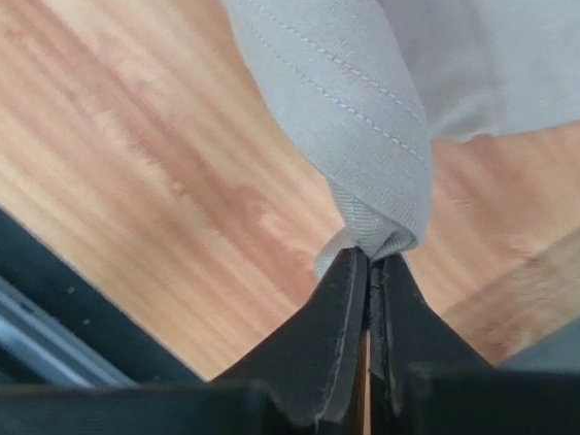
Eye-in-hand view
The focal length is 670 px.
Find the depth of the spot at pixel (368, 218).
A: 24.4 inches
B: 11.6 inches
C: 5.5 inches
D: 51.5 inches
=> C
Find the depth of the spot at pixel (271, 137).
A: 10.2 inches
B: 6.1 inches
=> A
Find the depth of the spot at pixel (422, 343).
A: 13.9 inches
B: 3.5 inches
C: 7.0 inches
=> B
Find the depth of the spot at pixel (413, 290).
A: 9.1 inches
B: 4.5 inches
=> B
